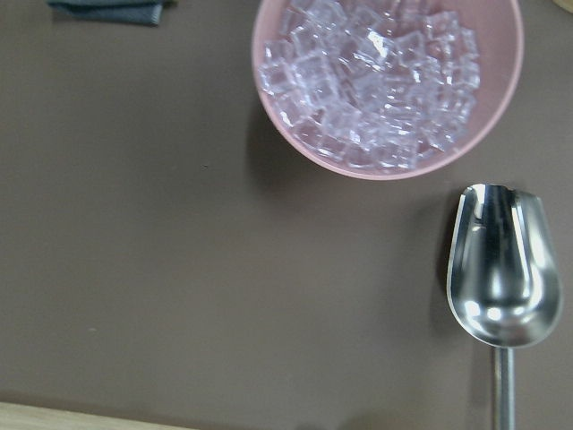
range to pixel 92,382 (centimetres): 42.5
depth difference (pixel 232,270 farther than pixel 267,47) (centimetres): 9.1
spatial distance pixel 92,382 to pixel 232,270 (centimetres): 18.6
